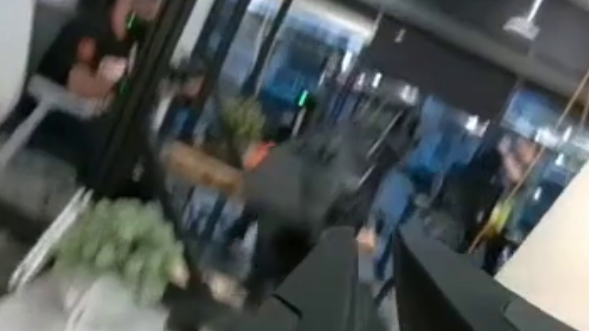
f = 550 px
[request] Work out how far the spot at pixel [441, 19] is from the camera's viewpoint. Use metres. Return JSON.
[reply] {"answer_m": 3.974}
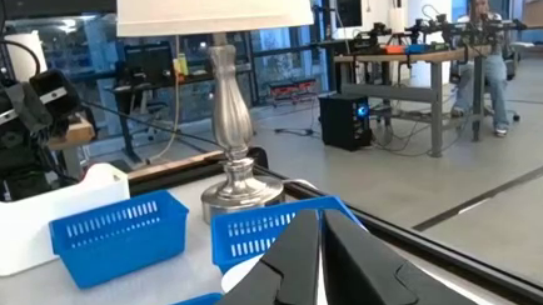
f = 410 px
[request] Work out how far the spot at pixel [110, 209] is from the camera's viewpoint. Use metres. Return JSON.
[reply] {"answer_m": 0.545}
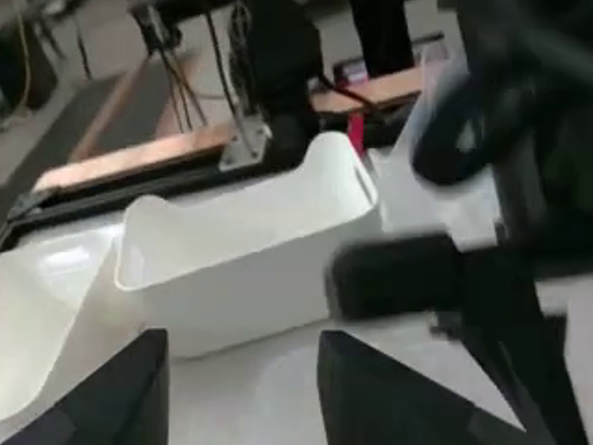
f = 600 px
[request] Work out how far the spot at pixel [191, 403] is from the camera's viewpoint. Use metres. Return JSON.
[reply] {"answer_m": 0.456}
